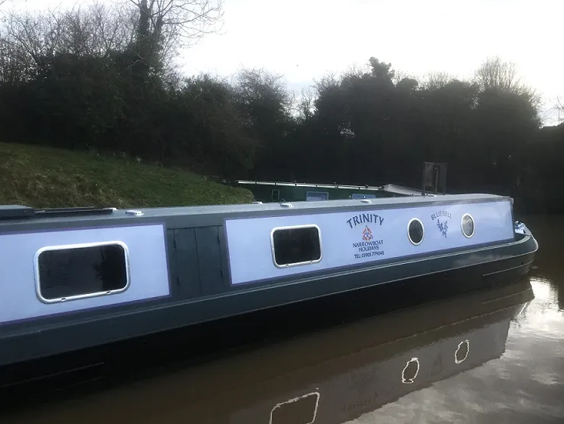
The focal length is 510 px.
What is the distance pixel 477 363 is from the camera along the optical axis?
16.8 ft

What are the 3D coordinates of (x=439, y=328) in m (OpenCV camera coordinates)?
(1.89, 1.41, 6.06)

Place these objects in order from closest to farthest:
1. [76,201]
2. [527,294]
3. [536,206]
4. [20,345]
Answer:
[20,345] → [527,294] → [76,201] → [536,206]

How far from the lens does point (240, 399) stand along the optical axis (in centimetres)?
425

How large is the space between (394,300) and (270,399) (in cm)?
257

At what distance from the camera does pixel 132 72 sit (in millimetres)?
14138

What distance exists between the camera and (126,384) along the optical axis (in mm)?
4332

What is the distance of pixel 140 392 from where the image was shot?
424cm

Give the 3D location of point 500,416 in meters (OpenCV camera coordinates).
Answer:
(1.73, 1.62, 3.99)

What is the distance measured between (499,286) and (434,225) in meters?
1.95

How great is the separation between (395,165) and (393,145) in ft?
2.96

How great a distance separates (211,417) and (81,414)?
0.99 meters

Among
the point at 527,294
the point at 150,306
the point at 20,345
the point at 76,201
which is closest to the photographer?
the point at 20,345

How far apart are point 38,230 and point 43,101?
9416mm

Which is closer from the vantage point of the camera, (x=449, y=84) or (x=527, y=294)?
(x=527, y=294)

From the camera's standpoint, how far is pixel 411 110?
67.4 feet

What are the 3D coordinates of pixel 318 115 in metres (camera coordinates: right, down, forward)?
(1.61, -4.26, 22.32)

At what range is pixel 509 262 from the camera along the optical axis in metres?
7.89

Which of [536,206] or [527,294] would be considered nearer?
[527,294]

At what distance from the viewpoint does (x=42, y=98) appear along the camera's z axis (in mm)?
11970

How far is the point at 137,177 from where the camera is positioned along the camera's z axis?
1164cm

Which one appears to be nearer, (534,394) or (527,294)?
(534,394)

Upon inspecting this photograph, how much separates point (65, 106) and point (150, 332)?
935 centimetres
